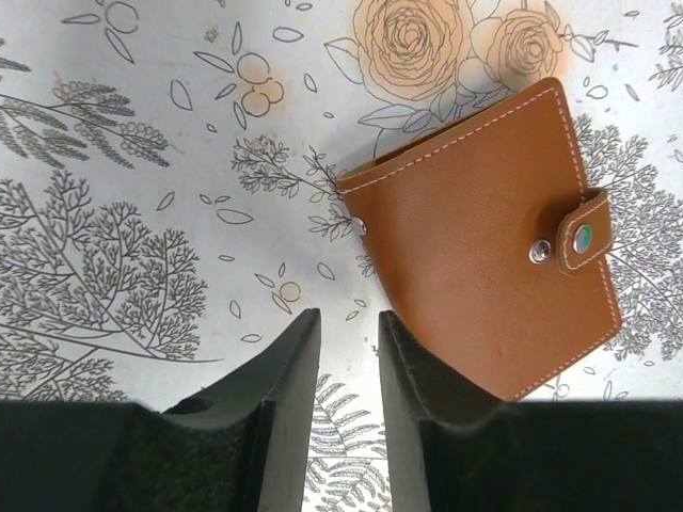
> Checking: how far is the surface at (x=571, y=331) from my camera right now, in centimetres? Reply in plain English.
Looking through the camera, the surface at (x=571, y=331) is about 16.7 cm away.
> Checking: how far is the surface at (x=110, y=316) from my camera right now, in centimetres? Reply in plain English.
Looking through the camera, the surface at (x=110, y=316) is about 14.8 cm away.
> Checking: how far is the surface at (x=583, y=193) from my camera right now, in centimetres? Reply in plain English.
Looking through the camera, the surface at (x=583, y=193) is about 15.3 cm away.
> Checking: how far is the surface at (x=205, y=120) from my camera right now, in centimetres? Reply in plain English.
Looking through the camera, the surface at (x=205, y=120) is about 13.8 cm away.
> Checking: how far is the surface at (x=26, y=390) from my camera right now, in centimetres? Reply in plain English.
Looking through the camera, the surface at (x=26, y=390) is about 15.0 cm away.
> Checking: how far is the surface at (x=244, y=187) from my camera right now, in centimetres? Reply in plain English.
Looking through the camera, the surface at (x=244, y=187) is about 14.6 cm away.
